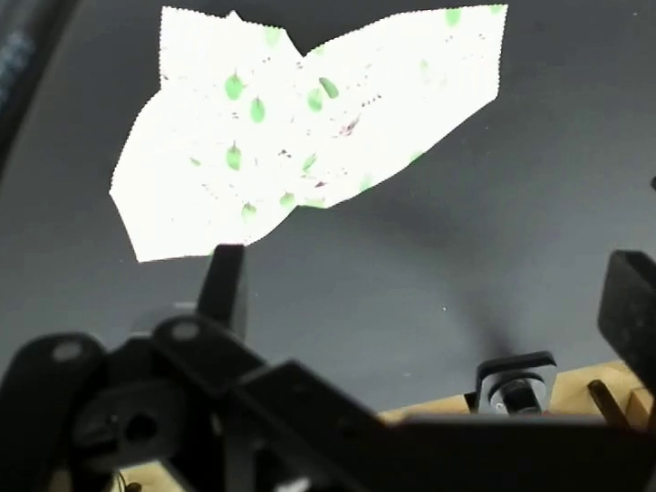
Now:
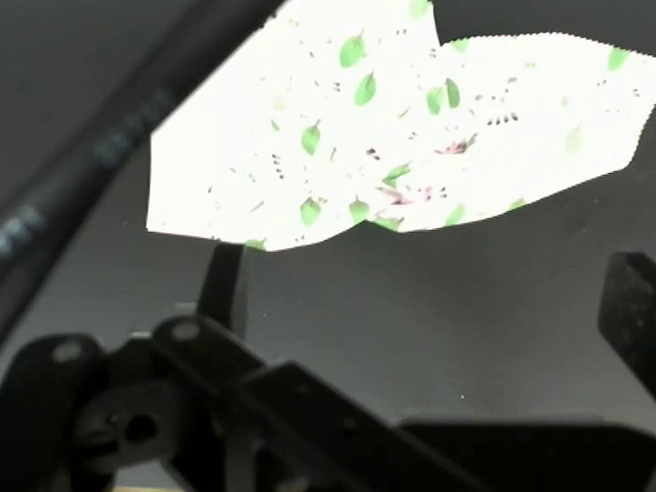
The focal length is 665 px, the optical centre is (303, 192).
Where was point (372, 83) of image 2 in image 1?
[260, 104]
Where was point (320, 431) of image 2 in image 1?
on the gripper
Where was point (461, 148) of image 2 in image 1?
[350, 128]
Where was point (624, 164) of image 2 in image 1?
[495, 95]
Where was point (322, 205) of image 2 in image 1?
[257, 206]
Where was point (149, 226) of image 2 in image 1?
[139, 259]
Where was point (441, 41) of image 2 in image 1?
[302, 53]
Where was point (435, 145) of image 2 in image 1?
[329, 133]
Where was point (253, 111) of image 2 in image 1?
[178, 153]
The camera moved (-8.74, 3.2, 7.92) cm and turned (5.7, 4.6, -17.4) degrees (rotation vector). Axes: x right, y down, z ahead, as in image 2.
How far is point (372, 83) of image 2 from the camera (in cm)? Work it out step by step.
In image 1: (260, 104)
Lens distortion: small
With the camera's turn undone = (260, 104) rotated by (-5.7, -4.6, 17.4) degrees = (226, 152)
Parallax in x = 226 − 372 = -146 px
Pixels from centre = 226 − 303 = -77 px
Depth = (focal length × move right − pixels from centre × move ahead) ÷ parallax = (665 × (-8.74) − (-77) × 7.92) ÷ (-146) = (-5812.1 − (-609.84)) ÷ (-146) = -5202.26 ÷ (-146) = 35.6 cm
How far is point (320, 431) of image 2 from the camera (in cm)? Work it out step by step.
In image 1: it moves with the camera, so can't triangulate
Depth ≈ 8.4 cm
